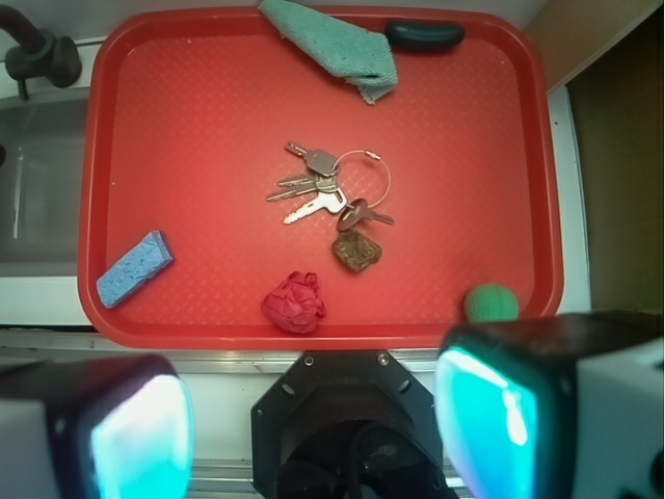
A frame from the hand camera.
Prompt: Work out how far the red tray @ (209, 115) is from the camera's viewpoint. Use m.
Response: Estimated at 0.305 meters.

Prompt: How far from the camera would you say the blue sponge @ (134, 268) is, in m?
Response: Depth: 0.271 meters.

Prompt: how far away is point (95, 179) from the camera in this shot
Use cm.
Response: Roughly 28.6 centimeters from the viewpoint.

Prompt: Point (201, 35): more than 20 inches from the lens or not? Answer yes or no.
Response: no

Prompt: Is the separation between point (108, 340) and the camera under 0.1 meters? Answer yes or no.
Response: no

